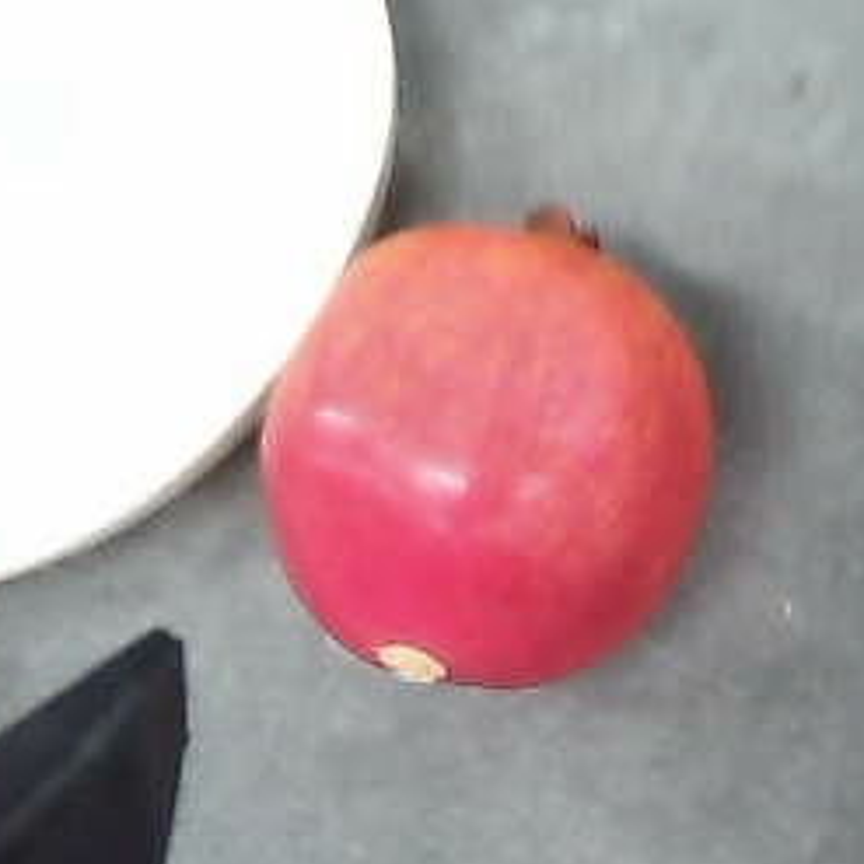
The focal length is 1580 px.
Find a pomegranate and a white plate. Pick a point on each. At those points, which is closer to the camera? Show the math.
Pomegranate: pixel (487, 452), depth ~ 24.0 cm
White plate: pixel (8, 201), depth ~ 38.8 cm
Comparison: 24.0 < 38.8
Closer to the camera: pomegranate
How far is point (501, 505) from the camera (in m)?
0.239
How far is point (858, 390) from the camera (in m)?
0.299
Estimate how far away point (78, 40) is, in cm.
40.4
